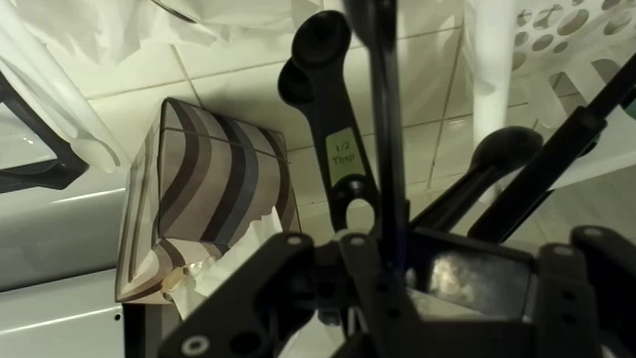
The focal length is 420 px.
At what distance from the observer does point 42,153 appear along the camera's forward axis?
1.271 feet

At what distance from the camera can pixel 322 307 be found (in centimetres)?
12.1

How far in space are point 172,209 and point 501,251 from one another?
22.4 centimetres

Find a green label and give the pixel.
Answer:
[345,157]

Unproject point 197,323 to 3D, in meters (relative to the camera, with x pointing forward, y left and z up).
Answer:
(0.093, 0.026, -0.032)

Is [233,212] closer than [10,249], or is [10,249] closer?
[233,212]

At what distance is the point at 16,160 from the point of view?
1.293 feet

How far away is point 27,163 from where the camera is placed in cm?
39.7

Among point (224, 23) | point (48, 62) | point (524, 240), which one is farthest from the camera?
point (524, 240)

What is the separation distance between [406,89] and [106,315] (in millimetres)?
323

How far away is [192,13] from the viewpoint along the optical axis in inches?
10.06

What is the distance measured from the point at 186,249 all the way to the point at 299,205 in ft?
0.793

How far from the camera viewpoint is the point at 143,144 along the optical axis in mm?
364

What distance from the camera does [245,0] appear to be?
250 mm

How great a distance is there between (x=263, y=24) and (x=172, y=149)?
0.120 meters

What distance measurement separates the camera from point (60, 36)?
0.260 meters

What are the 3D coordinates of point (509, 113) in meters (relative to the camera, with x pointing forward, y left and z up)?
(0.382, -0.176, 0.060)

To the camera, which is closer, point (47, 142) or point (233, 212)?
point (233, 212)
